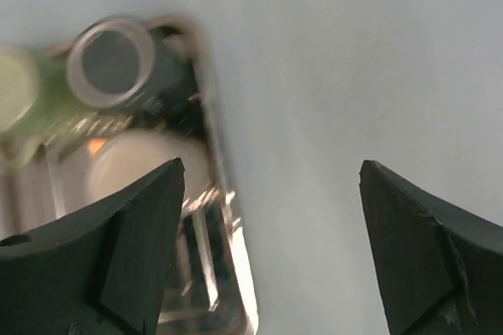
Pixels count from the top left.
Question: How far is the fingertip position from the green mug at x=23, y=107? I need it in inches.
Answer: 11.4 inches

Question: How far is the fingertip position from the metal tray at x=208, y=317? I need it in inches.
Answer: 12.1 inches

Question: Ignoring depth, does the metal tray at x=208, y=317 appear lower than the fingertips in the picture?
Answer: yes

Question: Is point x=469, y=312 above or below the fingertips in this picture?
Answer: below

